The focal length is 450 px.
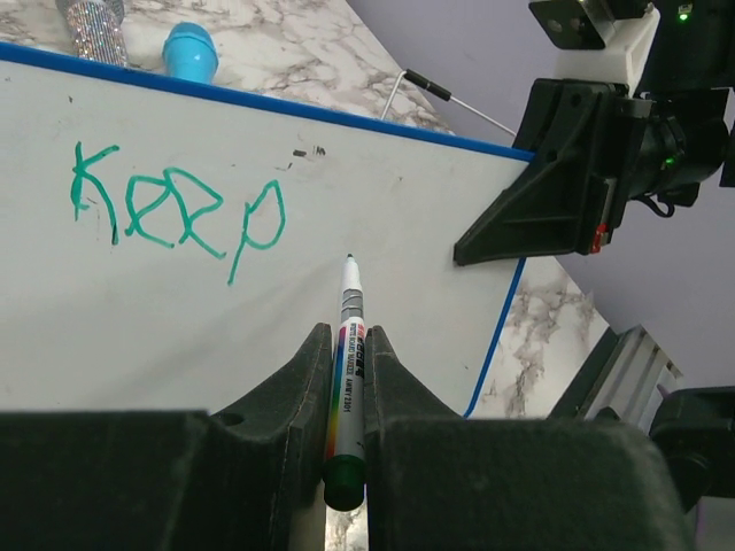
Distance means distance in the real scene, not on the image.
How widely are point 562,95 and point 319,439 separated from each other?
0.810 ft

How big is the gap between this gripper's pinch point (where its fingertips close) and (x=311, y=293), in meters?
0.100

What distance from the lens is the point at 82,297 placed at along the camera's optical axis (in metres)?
0.197

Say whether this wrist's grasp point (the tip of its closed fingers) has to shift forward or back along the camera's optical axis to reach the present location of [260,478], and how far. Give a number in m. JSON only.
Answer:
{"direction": "back", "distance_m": 0.099}

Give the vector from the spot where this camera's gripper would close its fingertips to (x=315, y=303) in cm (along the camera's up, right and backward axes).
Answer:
(0.6, -2.4, -10.0)

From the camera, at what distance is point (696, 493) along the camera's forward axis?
0.344 m

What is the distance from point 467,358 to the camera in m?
0.327

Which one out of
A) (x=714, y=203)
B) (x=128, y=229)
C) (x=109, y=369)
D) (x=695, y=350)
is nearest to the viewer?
(x=128, y=229)

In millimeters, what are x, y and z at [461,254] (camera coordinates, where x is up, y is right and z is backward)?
(16, 55, -271)

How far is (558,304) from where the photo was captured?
595mm

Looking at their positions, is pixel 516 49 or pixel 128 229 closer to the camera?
pixel 128 229

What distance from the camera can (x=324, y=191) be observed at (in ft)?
0.728

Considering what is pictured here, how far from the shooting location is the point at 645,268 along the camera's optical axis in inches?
24.66

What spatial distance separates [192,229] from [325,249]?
67 millimetres

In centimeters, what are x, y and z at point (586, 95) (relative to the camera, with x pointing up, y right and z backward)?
(10.1, 11.8, -24.3)

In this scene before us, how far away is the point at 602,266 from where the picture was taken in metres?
0.664

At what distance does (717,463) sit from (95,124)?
1.484 feet

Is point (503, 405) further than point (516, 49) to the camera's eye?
No

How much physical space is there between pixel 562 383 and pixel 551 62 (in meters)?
0.435

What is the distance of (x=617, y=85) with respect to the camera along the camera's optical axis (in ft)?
0.826

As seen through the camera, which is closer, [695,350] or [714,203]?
[714,203]

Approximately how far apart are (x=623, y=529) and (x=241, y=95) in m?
0.197

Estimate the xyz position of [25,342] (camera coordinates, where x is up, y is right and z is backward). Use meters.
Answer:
(-0.027, -0.151, -0.195)

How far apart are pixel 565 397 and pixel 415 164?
15.14 inches

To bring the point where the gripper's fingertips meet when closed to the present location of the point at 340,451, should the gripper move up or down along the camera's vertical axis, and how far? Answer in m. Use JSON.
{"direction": "down", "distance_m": 0.017}

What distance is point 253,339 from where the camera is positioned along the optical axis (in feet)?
0.797

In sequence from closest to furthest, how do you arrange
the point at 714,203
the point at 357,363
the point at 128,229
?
1. the point at 357,363
2. the point at 128,229
3. the point at 714,203
